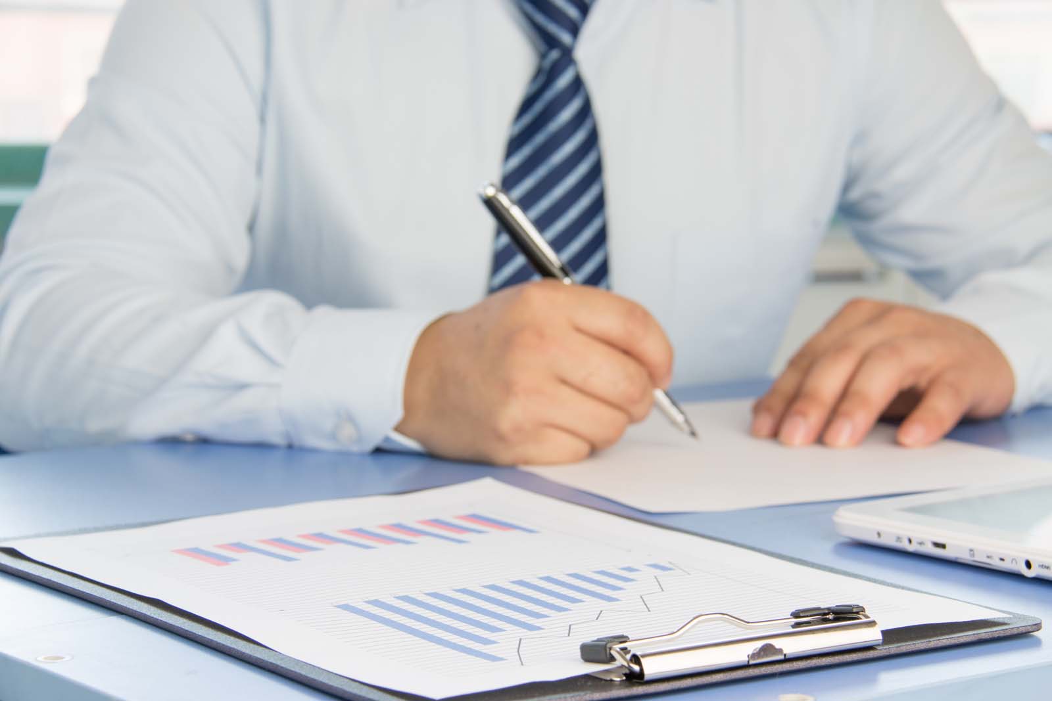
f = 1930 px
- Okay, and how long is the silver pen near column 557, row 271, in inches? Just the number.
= 6.0
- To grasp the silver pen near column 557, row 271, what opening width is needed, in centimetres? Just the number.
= 1.1
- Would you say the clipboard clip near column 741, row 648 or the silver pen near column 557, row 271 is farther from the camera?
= silver pen
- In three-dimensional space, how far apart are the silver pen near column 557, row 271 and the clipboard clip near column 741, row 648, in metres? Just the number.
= 0.354
